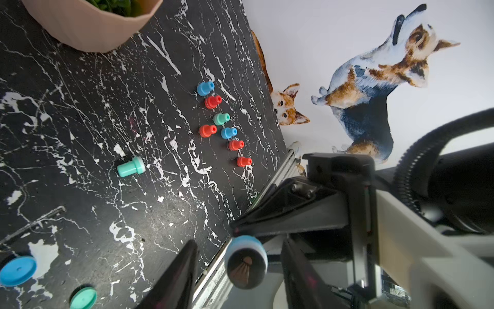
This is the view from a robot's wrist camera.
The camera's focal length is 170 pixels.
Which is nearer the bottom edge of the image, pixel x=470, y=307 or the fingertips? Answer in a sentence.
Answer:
Pixel x=470, y=307 is closer to the bottom edge than the fingertips.
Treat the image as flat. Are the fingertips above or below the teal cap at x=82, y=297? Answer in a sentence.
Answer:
In the image, the fingertips are above the teal cap at x=82, y=297.
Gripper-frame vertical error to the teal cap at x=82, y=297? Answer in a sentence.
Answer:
The up/down offset of the teal cap at x=82, y=297 from the tool axis, in the end effector's frame, is 177 millimeters down.
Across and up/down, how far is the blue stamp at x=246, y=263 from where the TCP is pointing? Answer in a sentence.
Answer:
Move the gripper 3 millimeters to the right and 20 millimeters down.
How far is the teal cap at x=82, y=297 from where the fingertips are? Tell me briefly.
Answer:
About 280 millimeters from the teal cap at x=82, y=297.
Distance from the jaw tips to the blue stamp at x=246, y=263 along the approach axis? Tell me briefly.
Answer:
Around 5 millimeters forward.
